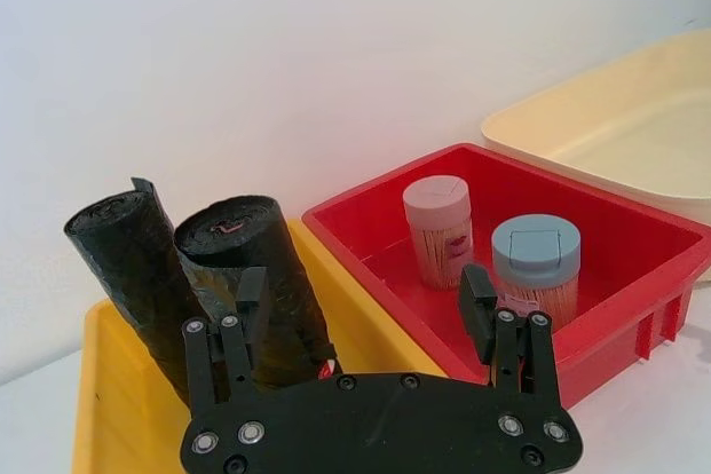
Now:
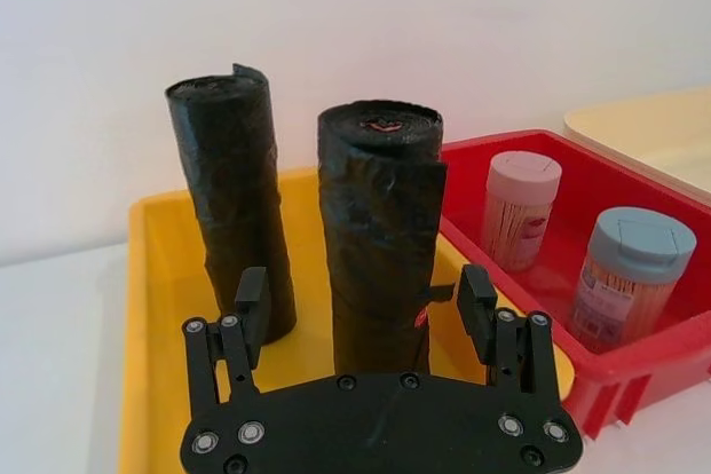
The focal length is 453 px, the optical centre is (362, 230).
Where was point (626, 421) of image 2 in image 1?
hidden
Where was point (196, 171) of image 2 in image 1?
[109, 288]
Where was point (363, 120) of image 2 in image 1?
[214, 224]
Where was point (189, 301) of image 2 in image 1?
[159, 386]
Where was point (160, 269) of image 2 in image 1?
[128, 363]
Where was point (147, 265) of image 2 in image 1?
[99, 370]
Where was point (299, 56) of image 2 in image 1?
[216, 136]
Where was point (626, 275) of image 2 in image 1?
[525, 284]
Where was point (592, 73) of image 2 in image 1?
[508, 73]
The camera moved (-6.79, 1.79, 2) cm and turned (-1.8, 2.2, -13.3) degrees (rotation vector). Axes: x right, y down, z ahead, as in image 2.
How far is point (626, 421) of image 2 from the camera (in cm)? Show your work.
In image 1: hidden, so can't triangulate
Estimated depth ~ 23.4 cm
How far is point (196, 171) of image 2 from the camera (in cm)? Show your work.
In image 1: (109, 288)
Lens distortion: small
Corrected for the turn = (109, 288) rotated by (1.8, -2.2, 13.3) degrees = (81, 212)
Parallax in x = 81 - 196 = -115 px
Pixels from centre = 81 - 362 = -281 px
Depth = (focal length * move right - pixels from centre * move ahead) / parallax = (453 * (-6.79) - (-281) * 2) / (-115) = (-3075.87 - (-562)) / (-115) = -2513.87 / (-115) = 21.9 cm
